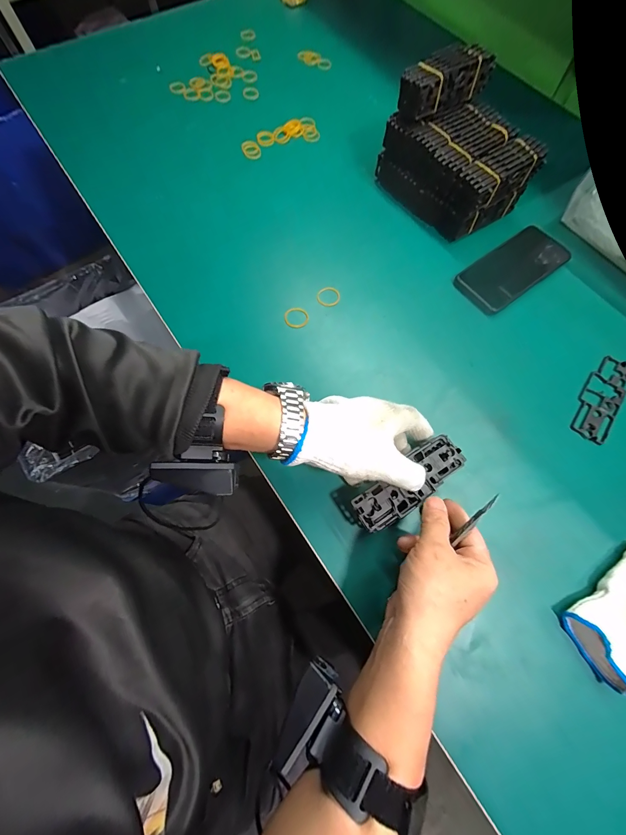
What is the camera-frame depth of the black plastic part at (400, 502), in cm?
33.8
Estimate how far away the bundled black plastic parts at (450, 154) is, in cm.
46.1
